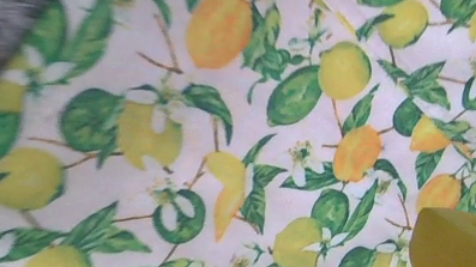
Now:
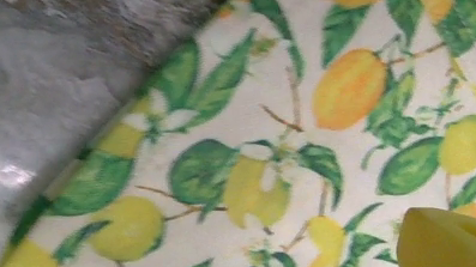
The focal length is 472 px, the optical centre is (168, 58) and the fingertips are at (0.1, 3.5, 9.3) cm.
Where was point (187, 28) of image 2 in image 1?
[34, 20]
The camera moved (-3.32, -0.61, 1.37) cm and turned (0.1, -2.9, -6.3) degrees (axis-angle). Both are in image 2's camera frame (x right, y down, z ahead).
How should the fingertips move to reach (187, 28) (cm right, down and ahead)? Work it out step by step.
Same point in image 1: (34, 20)
Lens distortion: small
Without the rotation = (34, 20) rotated by (-0.1, 2.9, 6.3) degrees = (64, 8)
Parallax in x = 64 - 187 = -123 px
Pixels from centre = 64 - 168 = -104 px
Depth = (focal length * move right - pixels from centre * move ahead) / parallax = (472 * (-3.32) - (-104) * 1.37) / (-123) = (-1567.04 - (-142.48)) / (-123) = -1424.56 / (-123) = 11.6 cm
Right of the camera = (x - centre x) * depth / focal length = (187 - 168) * 11.6 / 472 = 0.5 cm
Down from the camera = (y - centre y) * depth / focal length = (28 - 58) * 11.6 / 472 = -0.7 cm
From the fingertips = (right, down, depth) - fingertips = (0.5, -0.7, 11.6) - (0.1, 3.5, 9.3) = (0.4, -4.2, 2.3) cm
Is that point where the fingertips would close? no
